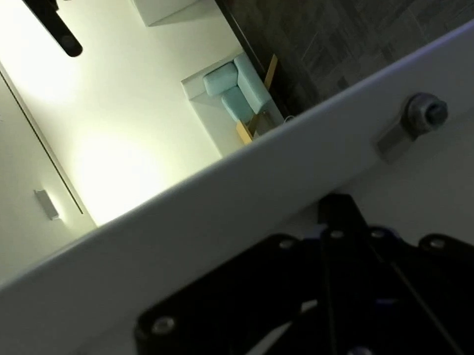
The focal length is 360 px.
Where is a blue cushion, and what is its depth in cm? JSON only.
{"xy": [220, 79], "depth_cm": 328.1}
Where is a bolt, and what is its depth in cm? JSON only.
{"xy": [164, 326], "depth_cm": 8.5}
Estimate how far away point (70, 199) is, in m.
3.449
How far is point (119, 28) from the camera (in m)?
3.623
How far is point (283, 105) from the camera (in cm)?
370.0
